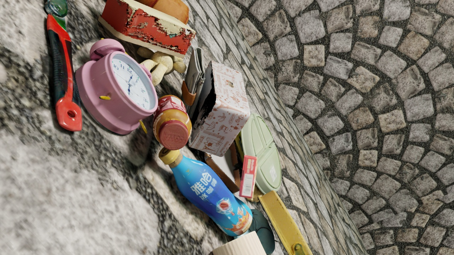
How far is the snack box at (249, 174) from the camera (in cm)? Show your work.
Opposite edges: (251, 156), (245, 198)
True size: about 8.4 cm
Apparent size = sqrt((251 - 245)^2 + (198 - 156)^2) = 42 px
Focal length: about 330 px
Depth = focal length * true size / apparent size = 330 * 8.4 / 42 = 66.0 cm
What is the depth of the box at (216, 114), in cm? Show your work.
Opposite edges: (237, 70), (204, 152)
True size: about 19.8 cm
Apparent size = sqrt((237 - 204)^2 + (152 - 70)^2) = 88 px
Depth = focal length * true size / apparent size = 330 * 19.8 / 88 = 74.2 cm
